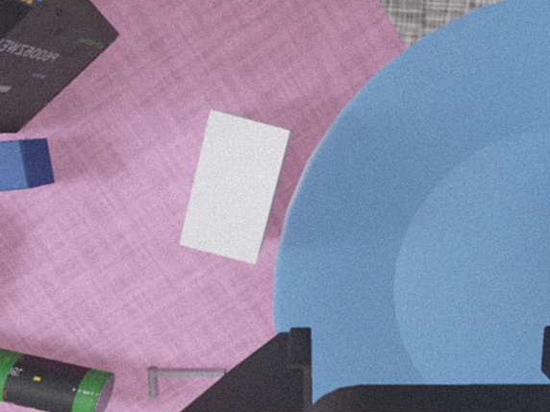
The distance from the fingertips to the hex key is 4.9 inches.
Centering the tool tip on the battery calls for a sideways translation of 5.7 inches left.
Horizontally, the block at (x=236, y=185) is offset from the gripper to the left.
For the tool tip to get to pixel (x=51, y=118), move it 5.8 inches left, 2.7 inches up and 2.8 inches forward.
The straight-line distance between the gripper tips and the block at (x=25, y=164) is 6.5 inches.
Between pixel (x=200, y=34) and the plate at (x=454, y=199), the closer to the fingers is the plate.
